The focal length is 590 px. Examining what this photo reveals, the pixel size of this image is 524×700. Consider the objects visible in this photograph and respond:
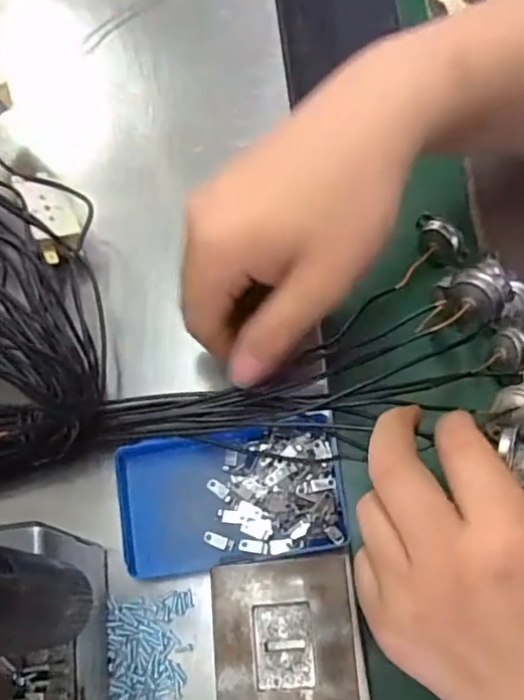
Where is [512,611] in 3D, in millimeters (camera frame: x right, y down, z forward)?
(89, 95, 192)

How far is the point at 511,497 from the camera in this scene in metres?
0.206

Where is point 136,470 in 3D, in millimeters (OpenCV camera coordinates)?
(-67, 69, 305)

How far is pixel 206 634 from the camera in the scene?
27.1 centimetres

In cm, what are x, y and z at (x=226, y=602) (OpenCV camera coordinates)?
(-1.7, 12.1, 25.4)

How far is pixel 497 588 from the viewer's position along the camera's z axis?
19.2cm

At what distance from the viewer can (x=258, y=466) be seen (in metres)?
0.302

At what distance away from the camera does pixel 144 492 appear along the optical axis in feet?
0.990

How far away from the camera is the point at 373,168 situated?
26.4 cm

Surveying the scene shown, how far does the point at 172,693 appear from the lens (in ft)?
0.844

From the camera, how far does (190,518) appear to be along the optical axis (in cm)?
29.8

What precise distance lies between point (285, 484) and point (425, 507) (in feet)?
0.319

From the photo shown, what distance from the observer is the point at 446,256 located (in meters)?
0.371

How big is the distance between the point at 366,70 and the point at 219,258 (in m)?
0.098
